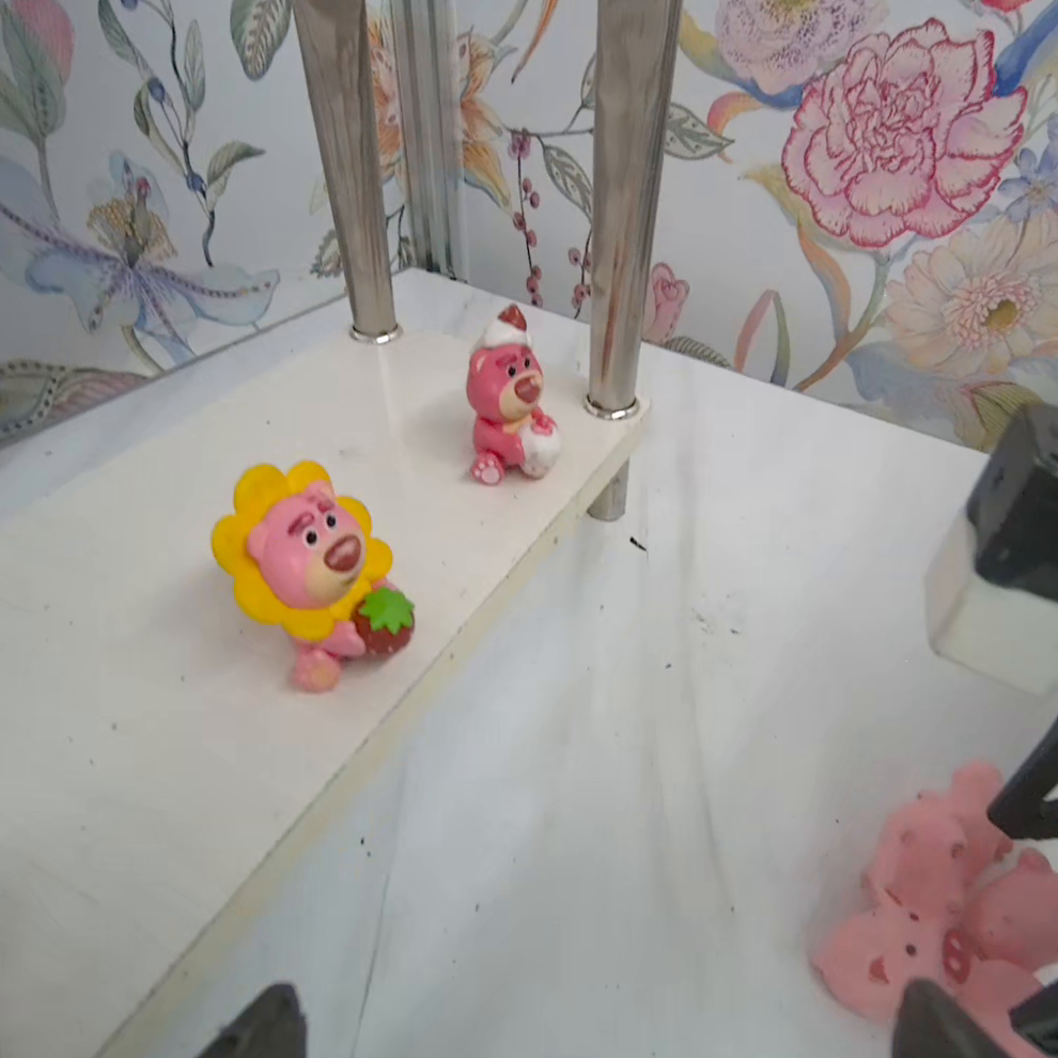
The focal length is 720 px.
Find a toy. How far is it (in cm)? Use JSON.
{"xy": [302, 556], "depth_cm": 22.2}
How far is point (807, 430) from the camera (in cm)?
52.6
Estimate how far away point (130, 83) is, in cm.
48.6
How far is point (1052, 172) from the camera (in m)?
0.480
